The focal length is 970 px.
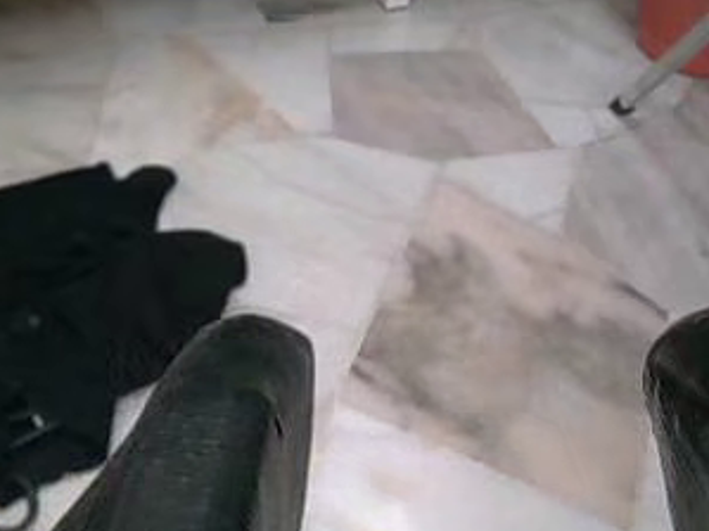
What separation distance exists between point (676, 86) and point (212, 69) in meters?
0.640

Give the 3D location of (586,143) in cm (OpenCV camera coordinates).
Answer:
(30.1, -15.7, 123.1)

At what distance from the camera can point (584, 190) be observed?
116.8 centimetres

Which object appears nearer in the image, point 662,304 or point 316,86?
point 662,304

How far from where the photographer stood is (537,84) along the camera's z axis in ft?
4.327

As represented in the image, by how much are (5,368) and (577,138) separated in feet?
2.418

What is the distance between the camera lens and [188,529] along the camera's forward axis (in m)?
0.064

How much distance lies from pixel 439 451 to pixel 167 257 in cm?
36.6

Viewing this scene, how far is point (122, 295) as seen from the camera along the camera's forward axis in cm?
101.5

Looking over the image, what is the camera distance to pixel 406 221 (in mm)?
1129

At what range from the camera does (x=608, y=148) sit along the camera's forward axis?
4.026 ft

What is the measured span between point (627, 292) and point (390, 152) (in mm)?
349

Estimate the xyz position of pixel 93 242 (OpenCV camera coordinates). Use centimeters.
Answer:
(-28.2, -2.4, 106.9)

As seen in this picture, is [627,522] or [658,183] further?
[658,183]

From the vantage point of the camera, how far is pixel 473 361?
0.988 meters

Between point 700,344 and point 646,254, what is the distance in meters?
1.049

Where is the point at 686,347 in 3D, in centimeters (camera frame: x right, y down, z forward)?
(3.3, 0.8, 9.2)

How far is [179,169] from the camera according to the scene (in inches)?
46.83

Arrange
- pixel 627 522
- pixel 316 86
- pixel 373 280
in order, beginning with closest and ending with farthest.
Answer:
1. pixel 627 522
2. pixel 373 280
3. pixel 316 86

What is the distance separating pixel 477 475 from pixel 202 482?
862 mm

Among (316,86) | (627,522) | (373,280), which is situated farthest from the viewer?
(316,86)

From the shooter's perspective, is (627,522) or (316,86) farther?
(316,86)

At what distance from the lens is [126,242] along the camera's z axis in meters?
1.070
